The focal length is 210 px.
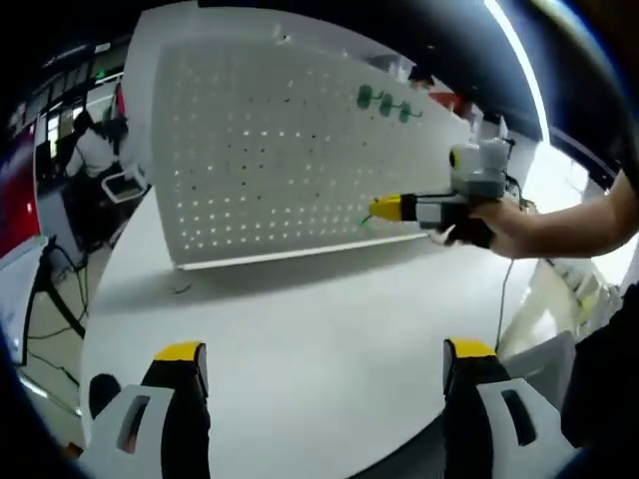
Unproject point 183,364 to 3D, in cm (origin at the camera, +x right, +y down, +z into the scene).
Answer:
(-6.2, 5.4, 6.8)

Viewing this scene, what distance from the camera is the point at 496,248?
219mm

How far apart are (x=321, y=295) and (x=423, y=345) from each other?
19.4cm

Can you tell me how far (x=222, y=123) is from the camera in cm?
22.9

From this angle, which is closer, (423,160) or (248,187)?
(248,187)

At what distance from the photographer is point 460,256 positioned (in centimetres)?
55.8

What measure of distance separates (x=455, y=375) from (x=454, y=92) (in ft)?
16.671

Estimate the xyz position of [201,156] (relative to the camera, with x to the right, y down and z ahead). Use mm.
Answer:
(-169, -123, 242)

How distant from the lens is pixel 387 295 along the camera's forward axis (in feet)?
1.240

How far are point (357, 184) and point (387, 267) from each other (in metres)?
0.193

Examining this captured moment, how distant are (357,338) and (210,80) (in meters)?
0.418

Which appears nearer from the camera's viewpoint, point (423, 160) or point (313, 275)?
point (313, 275)

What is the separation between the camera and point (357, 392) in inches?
8.62

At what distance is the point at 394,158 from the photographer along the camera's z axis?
1.284 feet

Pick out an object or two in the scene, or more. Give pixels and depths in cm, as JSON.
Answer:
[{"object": "white table", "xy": [300, 319], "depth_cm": 30.3}]

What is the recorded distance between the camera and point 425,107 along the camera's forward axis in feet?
1.124

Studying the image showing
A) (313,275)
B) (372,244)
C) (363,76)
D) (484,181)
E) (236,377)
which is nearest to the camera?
(484,181)

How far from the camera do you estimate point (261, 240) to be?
0.372m
